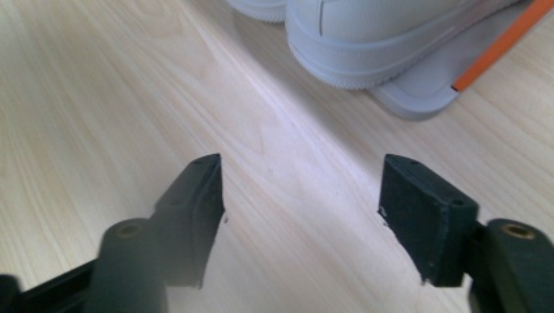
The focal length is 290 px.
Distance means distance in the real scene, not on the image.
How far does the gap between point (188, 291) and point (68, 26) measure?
0.877ft

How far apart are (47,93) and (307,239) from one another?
10.04 inches

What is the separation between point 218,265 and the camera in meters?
0.178

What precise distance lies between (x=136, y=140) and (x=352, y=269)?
0.584 feet

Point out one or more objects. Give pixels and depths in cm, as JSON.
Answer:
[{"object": "orange strip", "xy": [503, 43], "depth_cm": 14.8}]

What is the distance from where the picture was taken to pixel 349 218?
174 millimetres

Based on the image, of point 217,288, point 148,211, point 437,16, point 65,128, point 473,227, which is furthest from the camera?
point 65,128

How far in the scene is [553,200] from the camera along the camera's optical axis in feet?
0.523

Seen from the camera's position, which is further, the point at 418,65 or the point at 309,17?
the point at 418,65

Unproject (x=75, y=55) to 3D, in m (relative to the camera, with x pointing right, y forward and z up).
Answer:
(-0.182, 0.255, 0.091)

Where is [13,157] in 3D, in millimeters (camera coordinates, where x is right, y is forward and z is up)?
(-217, 233, -1)

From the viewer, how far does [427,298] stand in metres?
0.156

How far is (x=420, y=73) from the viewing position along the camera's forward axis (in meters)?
0.184

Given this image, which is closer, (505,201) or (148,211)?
(505,201)

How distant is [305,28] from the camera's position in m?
0.164

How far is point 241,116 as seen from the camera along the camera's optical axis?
20.7 cm

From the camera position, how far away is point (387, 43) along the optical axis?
0.152 meters

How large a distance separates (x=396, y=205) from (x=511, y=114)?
5.76 inches
